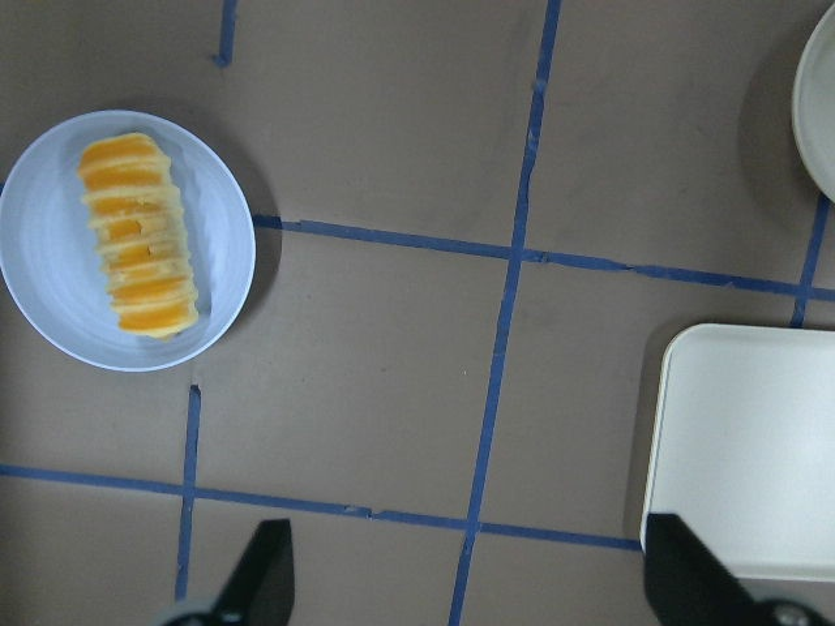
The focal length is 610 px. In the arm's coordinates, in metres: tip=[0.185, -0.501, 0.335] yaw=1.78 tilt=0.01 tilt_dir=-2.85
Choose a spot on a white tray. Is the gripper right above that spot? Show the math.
White tray: pixel (744, 440)
Where the gripper would land: (436, 341)
Offset right in the image: about 0.258 m
Offset up in the image: about -0.090 m
Image right, in the arm's axes = (cos(yaw), sin(yaw)) = (cos(1.78), sin(1.78)) = (-0.208, 0.978)
Image up, in the arm's axes = (-sin(yaw), cos(yaw)) = (-0.978, -0.208)
Move = offset right * image right + offset up * image up = 0.258 * (-0.208, 0.978) + (-0.090) * (-0.978, -0.208) = (0.034, 0.271) m
Goal = tip + move = (0.185, -0.501) + (0.034, 0.271) = (0.219, -0.230) m
Distance to move = sqrt(0.034^2 + 0.271^2) = 0.273 m
Lined up (within 0.02 m)? 0.273 >= 0.02, so no
